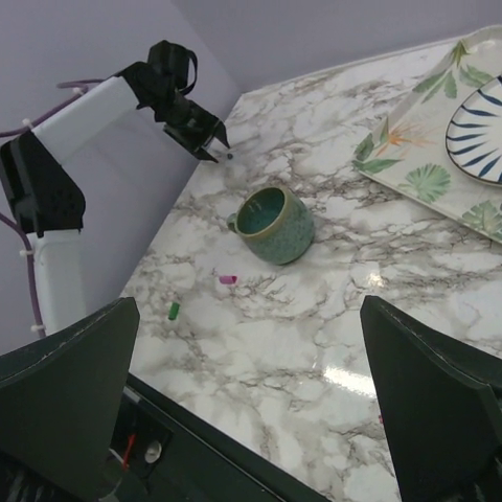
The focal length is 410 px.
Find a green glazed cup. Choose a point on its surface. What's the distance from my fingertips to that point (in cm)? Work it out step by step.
Where the fingertips would meet: at (247, 307), depth ~ 14.9 cm
Green glazed cup: at (283, 213), depth ~ 55.8 cm
Forward = object depth - fingertip depth = 55.8 - 14.9 = 40.9 cm
Right of the fingertips ~ 3.3 cm
Down from the fingertips ~ -7.3 cm
Straight-line distance = sqrt(forward**2 + right**2 + down**2) = sqrt(40.9**2 + 3.3**2 + (-7.3)**2) = 41.7 cm
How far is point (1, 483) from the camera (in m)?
0.074
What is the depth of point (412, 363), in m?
0.097
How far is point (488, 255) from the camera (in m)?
0.449
